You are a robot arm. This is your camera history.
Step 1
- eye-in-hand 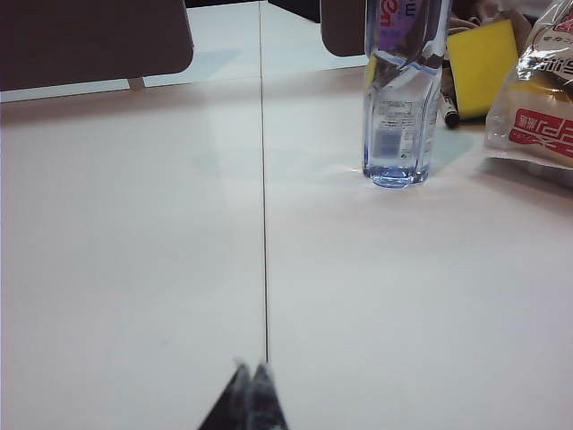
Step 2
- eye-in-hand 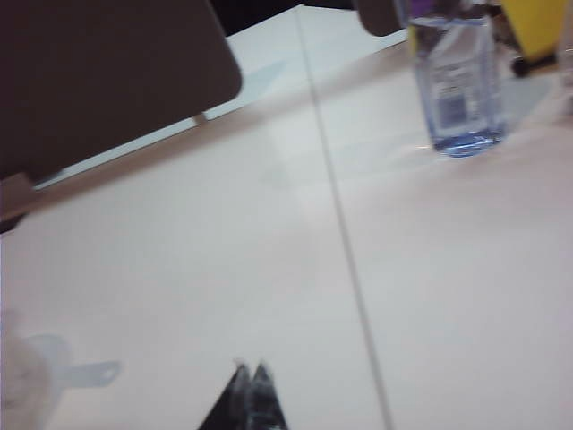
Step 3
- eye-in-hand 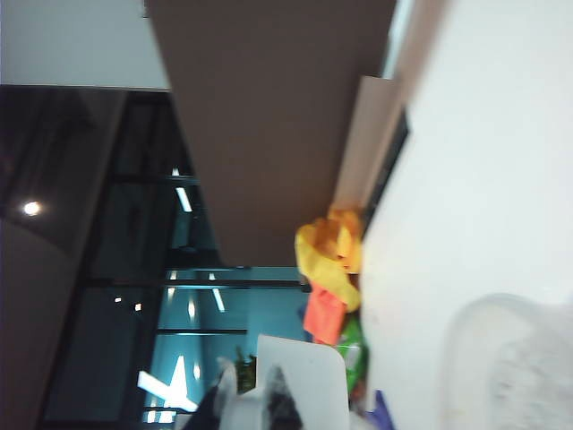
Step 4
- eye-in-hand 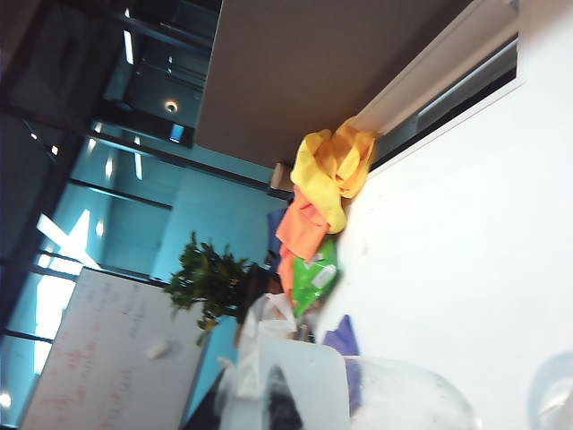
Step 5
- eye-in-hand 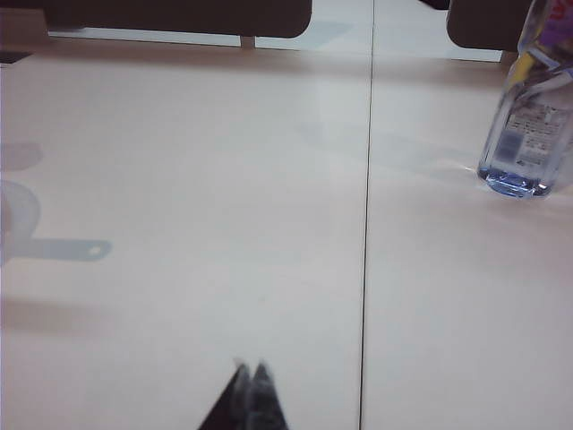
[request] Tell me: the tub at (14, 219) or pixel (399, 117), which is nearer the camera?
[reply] The tub at (14, 219) is closest.
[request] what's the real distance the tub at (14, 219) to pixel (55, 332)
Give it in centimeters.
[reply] Approximately 12.9 cm.
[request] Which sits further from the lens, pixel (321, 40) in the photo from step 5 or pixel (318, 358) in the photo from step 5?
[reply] Farther: pixel (321, 40) in the photo from step 5
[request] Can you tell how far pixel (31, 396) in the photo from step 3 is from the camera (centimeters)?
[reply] It's about 279.1 cm away.
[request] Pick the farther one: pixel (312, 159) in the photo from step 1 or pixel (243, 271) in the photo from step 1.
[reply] Pixel (312, 159) in the photo from step 1 sits farther back.
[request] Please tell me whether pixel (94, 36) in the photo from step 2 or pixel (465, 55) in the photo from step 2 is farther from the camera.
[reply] Pixel (94, 36) in the photo from step 2 sits farther back.
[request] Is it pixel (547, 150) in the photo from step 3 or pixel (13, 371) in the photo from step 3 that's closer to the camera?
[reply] Pixel (547, 150) in the photo from step 3 is closest.
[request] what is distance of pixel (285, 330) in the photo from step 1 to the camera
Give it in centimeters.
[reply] Pixel (285, 330) in the photo from step 1 sits about 25.6 cm away.
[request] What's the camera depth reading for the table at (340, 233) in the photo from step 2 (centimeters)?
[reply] That's 33.6 cm.
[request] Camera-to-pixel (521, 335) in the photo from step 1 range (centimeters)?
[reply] I'd estimate 24.1 cm.
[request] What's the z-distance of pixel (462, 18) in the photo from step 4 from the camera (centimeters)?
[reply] Its depth is about 51.2 cm.
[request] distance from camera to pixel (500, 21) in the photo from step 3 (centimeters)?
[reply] It's 31.6 cm away.
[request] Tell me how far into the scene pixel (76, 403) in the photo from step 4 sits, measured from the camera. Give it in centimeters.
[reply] 249.4 cm or so.
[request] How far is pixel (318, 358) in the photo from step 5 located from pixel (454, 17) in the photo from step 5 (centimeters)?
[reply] Best guess: 55.1 cm.
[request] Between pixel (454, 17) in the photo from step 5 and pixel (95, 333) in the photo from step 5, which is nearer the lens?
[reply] It looks like pixel (95, 333) in the photo from step 5 is nearer.
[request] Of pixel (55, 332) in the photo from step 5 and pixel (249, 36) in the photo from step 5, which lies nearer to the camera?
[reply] Pixel (55, 332) in the photo from step 5 is nearer.
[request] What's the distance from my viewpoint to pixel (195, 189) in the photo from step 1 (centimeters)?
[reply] It's roughly 40.1 cm from the lens.
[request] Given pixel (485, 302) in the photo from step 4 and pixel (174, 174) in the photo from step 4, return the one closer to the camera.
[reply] Going with pixel (485, 302) in the photo from step 4.
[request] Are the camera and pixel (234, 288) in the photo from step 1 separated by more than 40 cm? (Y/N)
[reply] N
